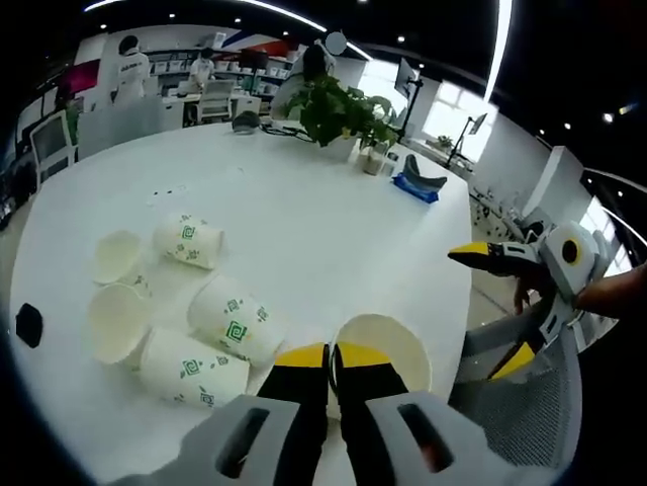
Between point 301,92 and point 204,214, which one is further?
point 301,92

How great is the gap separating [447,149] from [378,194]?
380.6cm

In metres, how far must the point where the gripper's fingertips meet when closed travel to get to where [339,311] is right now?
0.147

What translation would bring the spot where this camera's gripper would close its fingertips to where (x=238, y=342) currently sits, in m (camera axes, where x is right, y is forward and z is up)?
(-0.073, 0.028, -0.033)

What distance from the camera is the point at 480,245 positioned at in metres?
0.200

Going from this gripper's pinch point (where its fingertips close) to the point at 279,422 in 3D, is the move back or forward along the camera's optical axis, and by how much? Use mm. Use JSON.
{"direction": "back", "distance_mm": 81}

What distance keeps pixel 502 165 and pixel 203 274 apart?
568.7 cm

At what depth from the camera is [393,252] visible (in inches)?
15.62

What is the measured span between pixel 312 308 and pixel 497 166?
218.94 inches

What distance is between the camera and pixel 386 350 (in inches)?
4.89

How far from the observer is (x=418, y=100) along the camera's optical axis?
431.5 cm

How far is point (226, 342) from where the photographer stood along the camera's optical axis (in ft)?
0.498

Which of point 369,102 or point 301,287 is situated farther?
point 369,102

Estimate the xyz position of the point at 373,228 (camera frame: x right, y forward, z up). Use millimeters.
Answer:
(94, 443, 28)

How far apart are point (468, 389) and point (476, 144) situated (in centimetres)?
556.9

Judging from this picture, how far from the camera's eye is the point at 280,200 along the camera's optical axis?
426 mm

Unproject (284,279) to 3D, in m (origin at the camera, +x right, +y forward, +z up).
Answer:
(-0.059, 0.280, -0.051)

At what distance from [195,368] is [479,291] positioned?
2320 mm

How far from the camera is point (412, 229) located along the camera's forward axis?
1.630 ft

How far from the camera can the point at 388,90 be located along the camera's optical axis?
433.9 centimetres

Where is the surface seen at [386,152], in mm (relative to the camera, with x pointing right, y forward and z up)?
(209, 703, 321)

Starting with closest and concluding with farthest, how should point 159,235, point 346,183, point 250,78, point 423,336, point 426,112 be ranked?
point 159,235
point 423,336
point 346,183
point 250,78
point 426,112

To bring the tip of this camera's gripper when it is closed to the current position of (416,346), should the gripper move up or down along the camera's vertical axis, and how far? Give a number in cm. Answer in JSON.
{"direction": "down", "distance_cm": 1.9}

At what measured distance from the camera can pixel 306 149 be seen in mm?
753

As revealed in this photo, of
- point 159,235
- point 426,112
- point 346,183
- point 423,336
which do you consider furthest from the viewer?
point 426,112

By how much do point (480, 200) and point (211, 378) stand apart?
4330mm
